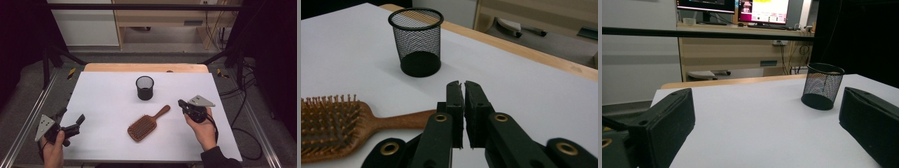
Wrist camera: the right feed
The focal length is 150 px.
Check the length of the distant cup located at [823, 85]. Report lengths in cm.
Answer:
Approx. 12.8 centimeters.
